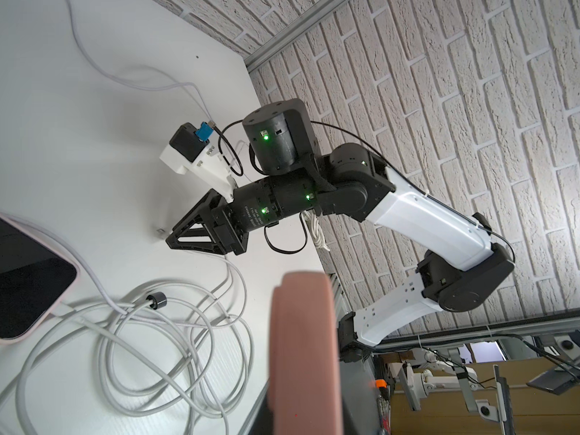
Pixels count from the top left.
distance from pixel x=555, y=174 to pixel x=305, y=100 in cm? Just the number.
68.1
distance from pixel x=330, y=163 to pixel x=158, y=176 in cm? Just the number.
26.0
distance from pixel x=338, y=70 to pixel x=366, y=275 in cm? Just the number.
60.5
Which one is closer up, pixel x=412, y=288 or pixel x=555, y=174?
pixel x=412, y=288
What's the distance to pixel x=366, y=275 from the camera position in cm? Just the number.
81.6
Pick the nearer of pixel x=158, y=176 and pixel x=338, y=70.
pixel x=158, y=176
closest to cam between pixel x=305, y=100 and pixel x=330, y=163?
pixel x=330, y=163
